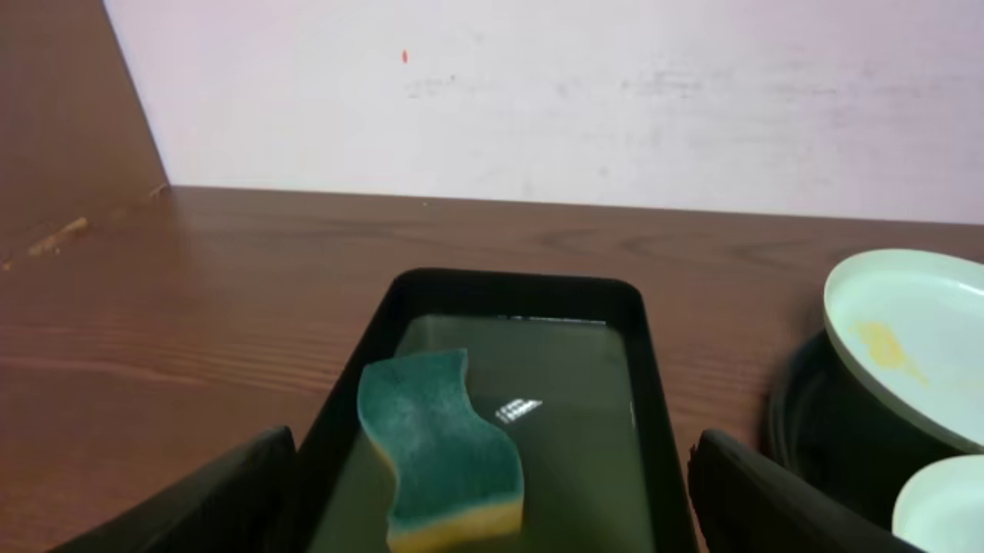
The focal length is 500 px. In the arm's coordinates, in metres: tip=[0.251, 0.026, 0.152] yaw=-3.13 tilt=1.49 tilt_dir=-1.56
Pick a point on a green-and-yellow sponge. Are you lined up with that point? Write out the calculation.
Green-and-yellow sponge: at (438, 452)
Going straight down, the gripper lands: below the image
Gap right in the image ≈ -0.028 m
Gap up in the image ≈ 0.110 m
Image right, in the arm's axes = (cos(yaw), sin(yaw)) = (cos(-3.13), sin(-3.13)) = (-1.000, -0.012)
Image up, in the arm's axes = (-sin(yaw), cos(yaw)) = (0.012, -1.000)
Move = gap right × image right + gap up × image up = -0.028 × (-1.000, -0.012) + 0.110 × (0.012, -1.000) = (0.029, -0.110) m
New position = tip + move = (0.251, 0.026) + (0.029, -0.110) = (0.280, -0.084) m
Distance to move = √(0.029² + (-0.110)²) = 0.114 m
Lined up (within 0.02 m)? 0.114 ≥ 0.02, so no
